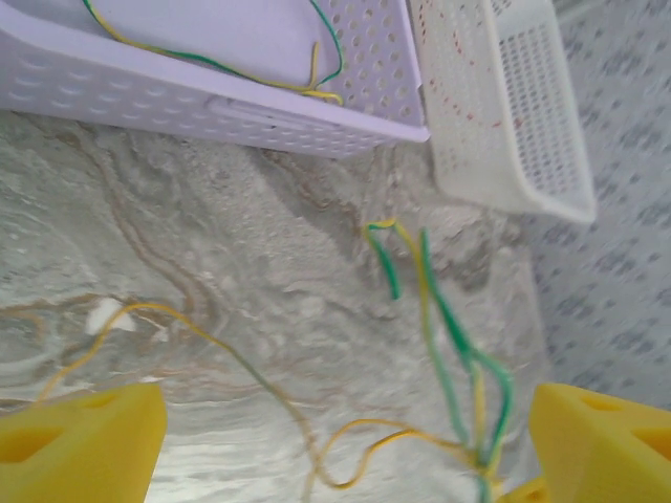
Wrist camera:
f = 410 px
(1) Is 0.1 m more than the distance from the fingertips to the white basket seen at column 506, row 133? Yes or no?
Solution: No
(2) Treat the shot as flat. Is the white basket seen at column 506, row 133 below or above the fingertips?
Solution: Above
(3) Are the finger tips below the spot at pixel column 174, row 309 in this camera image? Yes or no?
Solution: Yes
